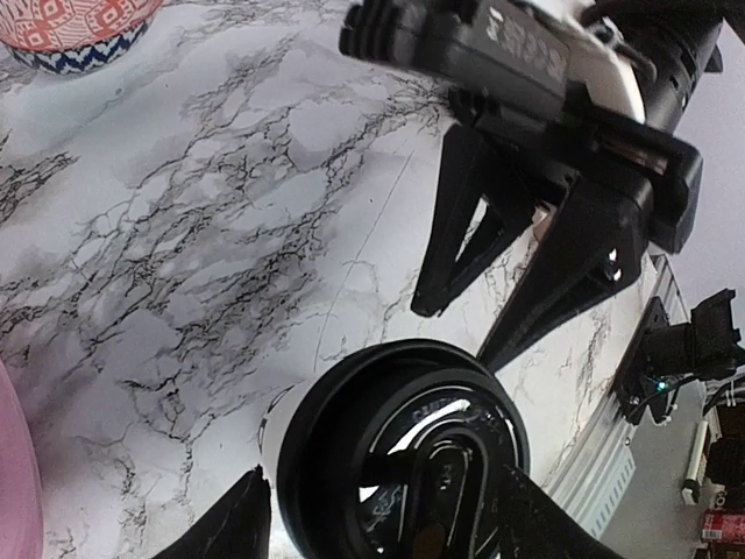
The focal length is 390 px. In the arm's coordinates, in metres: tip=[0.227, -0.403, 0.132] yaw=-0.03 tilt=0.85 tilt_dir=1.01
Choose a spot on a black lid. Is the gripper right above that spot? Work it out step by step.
Black lid: at (401, 450)
Where the gripper would land: (381, 491)
Offset right in the picture ≈ 0.005 m
Offset up in the picture ≈ 0.011 m
Picture right, in the arm's axes = (cos(yaw), sin(yaw)) = (cos(-0.03), sin(-0.03)) = (1.000, -0.030)
Picture up, in the arm's axes = (-sin(yaw), cos(yaw)) = (0.030, 1.000)
Move = offset right · picture right + offset up · picture up = 0.005 · (1.000, -0.030) + 0.011 · (0.030, 1.000) = (0.005, 0.011) m
New position = tip + move = (0.227, -0.403) + (0.005, 0.011) = (0.232, -0.392) m
Distance to move = √(0.005² + 0.011²) = 0.012 m
Lined up (within 0.02 m)? 0.012 < 0.02, so yes
